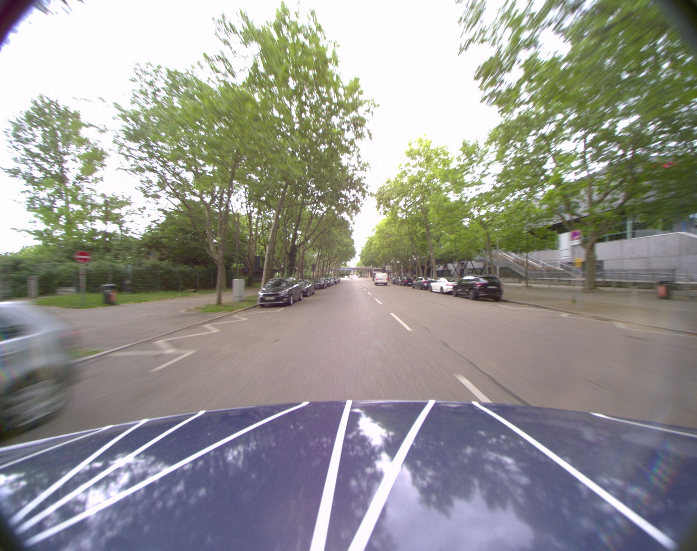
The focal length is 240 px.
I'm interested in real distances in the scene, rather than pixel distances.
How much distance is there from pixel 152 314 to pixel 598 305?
2088 cm

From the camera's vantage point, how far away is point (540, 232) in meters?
26.1

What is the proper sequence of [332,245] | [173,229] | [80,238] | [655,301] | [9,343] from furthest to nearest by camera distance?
[332,245], [173,229], [80,238], [655,301], [9,343]

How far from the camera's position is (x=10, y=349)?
8.64 ft

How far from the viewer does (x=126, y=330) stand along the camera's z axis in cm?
805

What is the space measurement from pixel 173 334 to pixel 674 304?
20983 millimetres

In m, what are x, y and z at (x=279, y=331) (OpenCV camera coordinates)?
(-2.22, 1.67, 7.72)

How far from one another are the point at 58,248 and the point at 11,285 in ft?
14.1

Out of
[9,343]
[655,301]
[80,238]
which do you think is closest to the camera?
[9,343]

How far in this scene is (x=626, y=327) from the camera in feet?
25.8

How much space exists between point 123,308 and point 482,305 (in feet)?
59.6

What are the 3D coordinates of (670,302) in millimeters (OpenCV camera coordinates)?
(16107, 1205, 12282)

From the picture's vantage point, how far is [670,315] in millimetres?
9100

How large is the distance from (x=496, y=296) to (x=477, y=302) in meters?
2.01

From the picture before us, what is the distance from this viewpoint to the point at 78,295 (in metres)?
13.9

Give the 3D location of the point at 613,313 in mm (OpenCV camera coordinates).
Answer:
(10823, 1447, 10056)

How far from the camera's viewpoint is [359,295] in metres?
18.1

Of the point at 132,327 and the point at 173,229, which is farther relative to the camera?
the point at 173,229

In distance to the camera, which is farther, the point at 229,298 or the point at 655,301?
the point at 229,298

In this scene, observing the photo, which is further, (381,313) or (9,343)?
(381,313)

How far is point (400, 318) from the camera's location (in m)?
8.75

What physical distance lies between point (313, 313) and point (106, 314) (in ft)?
29.8

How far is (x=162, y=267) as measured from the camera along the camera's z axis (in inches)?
798
